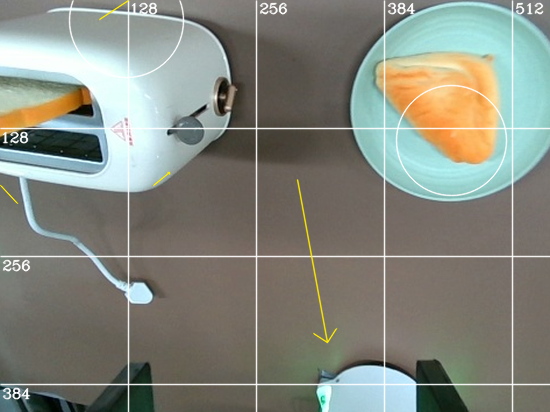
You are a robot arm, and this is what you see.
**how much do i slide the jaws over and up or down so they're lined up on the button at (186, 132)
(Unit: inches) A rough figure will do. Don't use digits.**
Four inches to the left, three inches up.

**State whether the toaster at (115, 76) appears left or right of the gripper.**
Left.

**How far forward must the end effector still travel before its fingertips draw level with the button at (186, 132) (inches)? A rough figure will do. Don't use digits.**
Nine inches.

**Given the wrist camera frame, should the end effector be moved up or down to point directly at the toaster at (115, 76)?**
Up.

